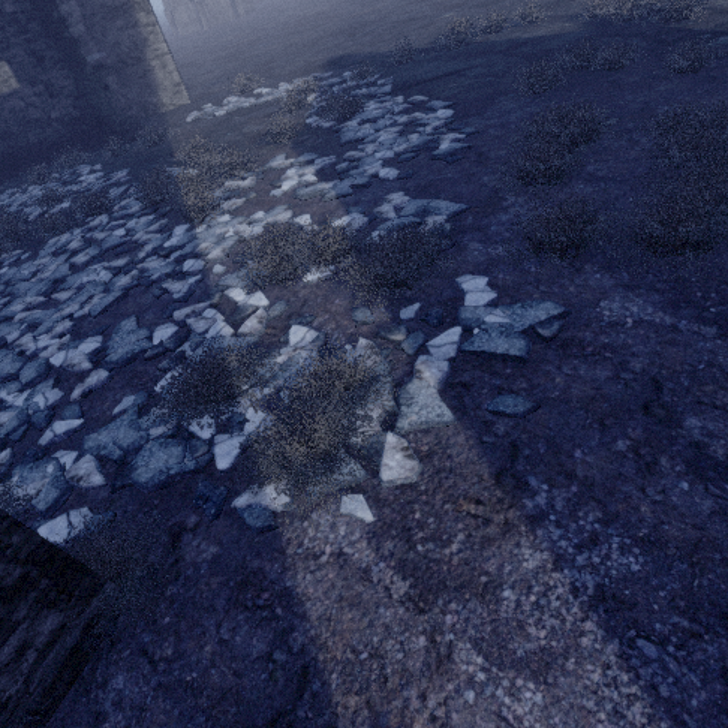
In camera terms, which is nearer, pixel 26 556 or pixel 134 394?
pixel 26 556

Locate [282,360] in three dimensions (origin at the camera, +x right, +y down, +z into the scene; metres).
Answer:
(-0.87, -0.02, 5.04)

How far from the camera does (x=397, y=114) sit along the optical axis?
11192mm

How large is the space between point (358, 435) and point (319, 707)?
1.96m

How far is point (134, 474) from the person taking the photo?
167 inches

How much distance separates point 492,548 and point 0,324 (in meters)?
8.18

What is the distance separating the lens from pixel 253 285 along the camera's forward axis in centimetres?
661

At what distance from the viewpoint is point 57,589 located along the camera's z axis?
2.86 m

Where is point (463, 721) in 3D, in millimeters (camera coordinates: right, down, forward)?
(520, 1878, 2374)

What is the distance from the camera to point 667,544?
2840mm

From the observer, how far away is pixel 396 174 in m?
8.32

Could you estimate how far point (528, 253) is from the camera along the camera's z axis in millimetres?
5634

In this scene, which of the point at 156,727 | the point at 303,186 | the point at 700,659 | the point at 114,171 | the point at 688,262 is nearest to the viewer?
the point at 700,659

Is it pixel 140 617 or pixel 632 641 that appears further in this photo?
pixel 140 617

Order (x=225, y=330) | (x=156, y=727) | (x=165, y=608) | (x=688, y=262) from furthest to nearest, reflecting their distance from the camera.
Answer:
(x=225, y=330), (x=688, y=262), (x=165, y=608), (x=156, y=727)

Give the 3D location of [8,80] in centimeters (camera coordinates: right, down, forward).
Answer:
(-1115, -879, 1560)

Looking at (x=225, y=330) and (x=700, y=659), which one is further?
(x=225, y=330)

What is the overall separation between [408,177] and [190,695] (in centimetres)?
763

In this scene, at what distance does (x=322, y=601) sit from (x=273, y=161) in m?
9.64

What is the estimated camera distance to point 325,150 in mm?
10487

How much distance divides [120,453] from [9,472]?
4.48ft

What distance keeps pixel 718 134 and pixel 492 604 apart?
21.2 feet

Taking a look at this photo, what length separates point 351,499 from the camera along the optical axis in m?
3.49
